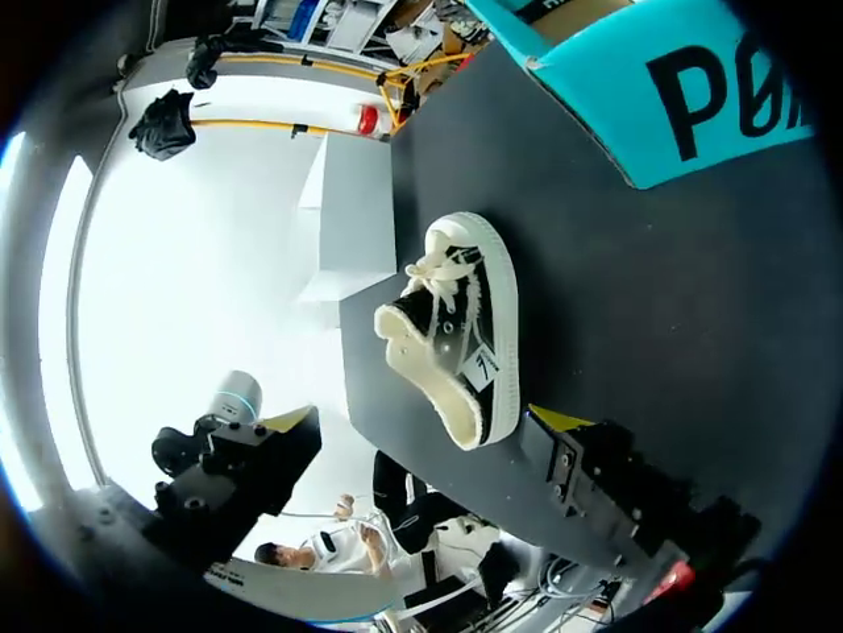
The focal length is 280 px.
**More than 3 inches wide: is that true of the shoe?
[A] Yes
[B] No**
A

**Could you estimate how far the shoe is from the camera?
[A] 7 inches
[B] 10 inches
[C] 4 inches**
B

